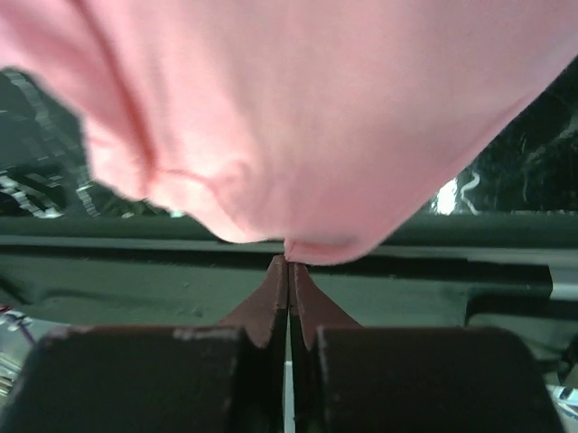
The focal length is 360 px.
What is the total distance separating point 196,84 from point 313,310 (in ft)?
0.30

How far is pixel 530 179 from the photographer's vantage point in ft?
0.39

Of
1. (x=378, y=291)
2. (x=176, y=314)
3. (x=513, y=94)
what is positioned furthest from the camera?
(x=176, y=314)

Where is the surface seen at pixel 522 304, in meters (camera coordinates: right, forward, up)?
(0.107, 0.162, -0.039)

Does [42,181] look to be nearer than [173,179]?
No

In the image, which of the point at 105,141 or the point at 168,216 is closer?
the point at 105,141

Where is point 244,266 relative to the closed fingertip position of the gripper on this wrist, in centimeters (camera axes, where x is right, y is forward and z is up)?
(-2.7, 6.0, -0.8)

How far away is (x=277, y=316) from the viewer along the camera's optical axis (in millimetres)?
86

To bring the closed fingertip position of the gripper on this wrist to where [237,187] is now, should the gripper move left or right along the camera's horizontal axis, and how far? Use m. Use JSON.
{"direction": "left", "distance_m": 0.023}

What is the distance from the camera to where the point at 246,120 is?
13.4 cm

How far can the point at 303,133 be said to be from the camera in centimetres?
13.1

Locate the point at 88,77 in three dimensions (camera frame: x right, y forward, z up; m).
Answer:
(-0.071, 0.121, 0.050)

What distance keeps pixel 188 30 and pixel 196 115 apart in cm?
3.1

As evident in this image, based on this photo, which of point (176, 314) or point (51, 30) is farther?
point (176, 314)

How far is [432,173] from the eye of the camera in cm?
12.5

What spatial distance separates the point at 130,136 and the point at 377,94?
0.09 m

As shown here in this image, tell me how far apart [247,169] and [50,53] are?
3.05 inches

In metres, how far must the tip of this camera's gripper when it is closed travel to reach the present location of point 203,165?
0.06

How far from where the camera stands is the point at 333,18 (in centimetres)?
10.0

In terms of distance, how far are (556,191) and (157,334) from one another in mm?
136

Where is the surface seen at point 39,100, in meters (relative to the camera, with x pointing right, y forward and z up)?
(-0.114, 0.157, 0.054)

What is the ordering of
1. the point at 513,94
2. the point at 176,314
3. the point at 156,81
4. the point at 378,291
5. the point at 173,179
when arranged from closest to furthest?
1. the point at 513,94
2. the point at 156,81
3. the point at 173,179
4. the point at 378,291
5. the point at 176,314

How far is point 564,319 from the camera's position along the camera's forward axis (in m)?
0.15

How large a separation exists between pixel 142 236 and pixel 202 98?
13.0 cm

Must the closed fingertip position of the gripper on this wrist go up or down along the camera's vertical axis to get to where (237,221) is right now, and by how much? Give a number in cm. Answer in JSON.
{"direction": "up", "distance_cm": 1.9}

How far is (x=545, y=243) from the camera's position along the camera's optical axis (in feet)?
0.48

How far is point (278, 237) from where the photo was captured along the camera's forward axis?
0.17m
